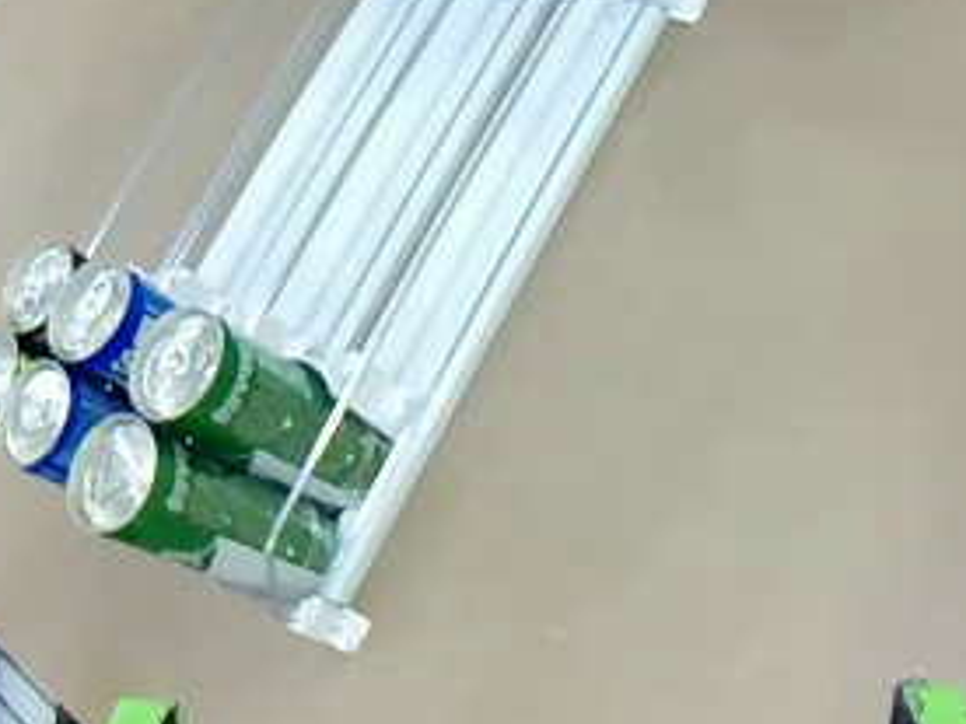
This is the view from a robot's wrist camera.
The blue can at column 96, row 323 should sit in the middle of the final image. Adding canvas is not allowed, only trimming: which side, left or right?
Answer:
Right.
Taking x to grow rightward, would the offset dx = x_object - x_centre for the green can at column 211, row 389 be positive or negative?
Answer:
Negative.
